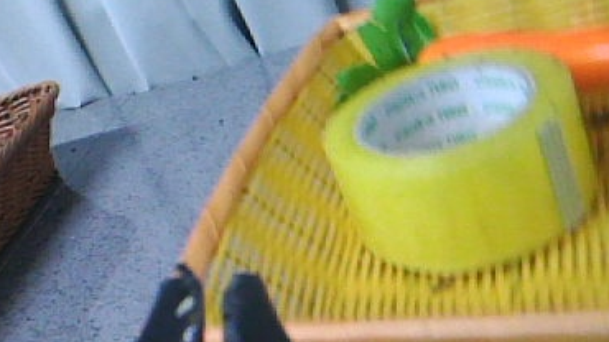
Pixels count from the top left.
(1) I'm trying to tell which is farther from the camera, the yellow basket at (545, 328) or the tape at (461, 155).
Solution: tape
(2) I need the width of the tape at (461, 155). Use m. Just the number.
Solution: 0.10
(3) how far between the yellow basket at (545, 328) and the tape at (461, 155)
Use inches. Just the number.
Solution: 5
